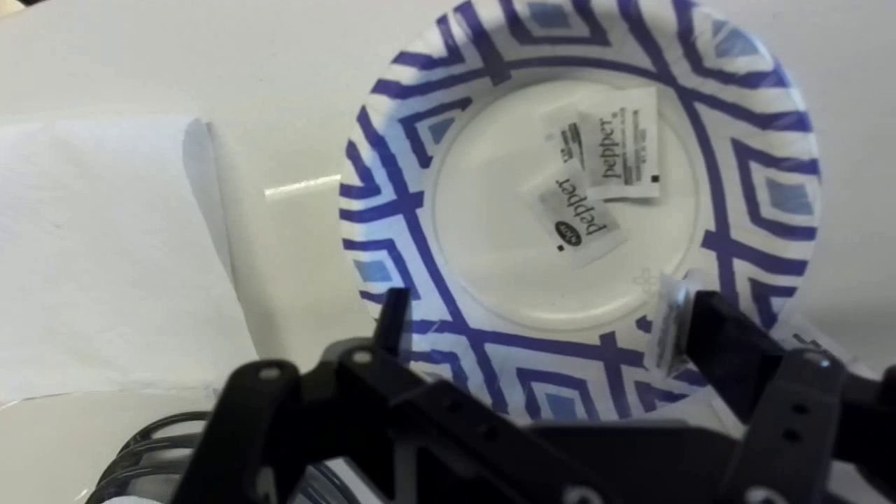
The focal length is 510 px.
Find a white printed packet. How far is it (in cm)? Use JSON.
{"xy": [577, 221], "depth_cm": 19.5}
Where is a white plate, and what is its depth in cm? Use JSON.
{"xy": [533, 326], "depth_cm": 21.0}
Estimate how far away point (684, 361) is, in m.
0.170
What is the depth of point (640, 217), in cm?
19.1
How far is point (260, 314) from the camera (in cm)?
24.3
